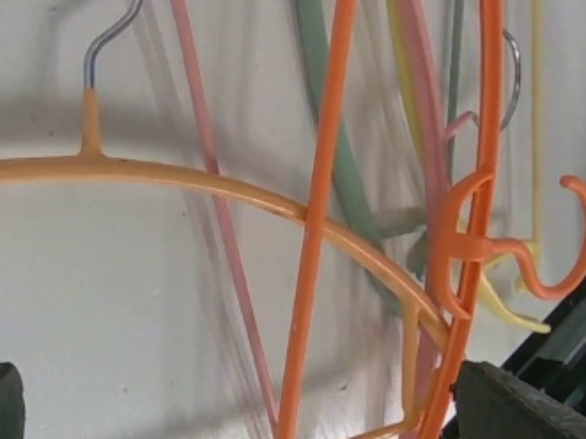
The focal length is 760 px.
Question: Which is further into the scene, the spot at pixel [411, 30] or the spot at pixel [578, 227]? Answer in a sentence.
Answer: The spot at pixel [578, 227] is deeper.

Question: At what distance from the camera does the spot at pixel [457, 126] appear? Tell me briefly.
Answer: Somewhere near 0.354 metres.

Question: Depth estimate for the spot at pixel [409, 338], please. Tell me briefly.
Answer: Somewhere near 0.345 metres.

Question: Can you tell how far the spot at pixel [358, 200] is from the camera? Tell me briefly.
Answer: 0.328 metres or so.

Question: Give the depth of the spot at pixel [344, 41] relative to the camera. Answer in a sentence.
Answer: It's roughly 0.271 metres from the lens.

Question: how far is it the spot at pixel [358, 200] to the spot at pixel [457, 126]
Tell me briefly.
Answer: Close to 0.063 metres.

